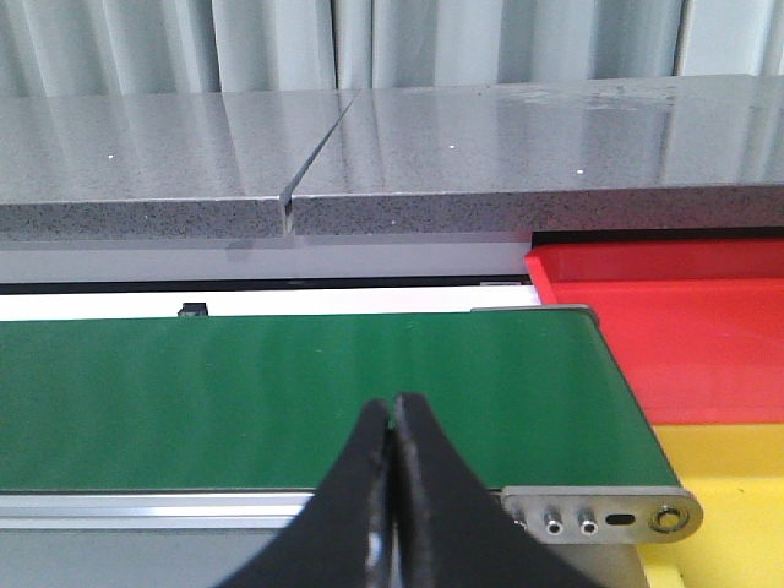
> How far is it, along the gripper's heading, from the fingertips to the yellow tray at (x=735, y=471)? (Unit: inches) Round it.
7 in
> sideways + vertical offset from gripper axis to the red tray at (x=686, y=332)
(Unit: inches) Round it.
9 in to the right and 5 in down
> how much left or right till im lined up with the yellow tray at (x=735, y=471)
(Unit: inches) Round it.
7 in to the right
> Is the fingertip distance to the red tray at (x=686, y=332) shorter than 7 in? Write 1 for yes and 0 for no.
0
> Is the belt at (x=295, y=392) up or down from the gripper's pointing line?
down
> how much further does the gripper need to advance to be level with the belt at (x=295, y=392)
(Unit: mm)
179 mm
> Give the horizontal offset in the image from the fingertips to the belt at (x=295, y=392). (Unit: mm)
53 mm to the left
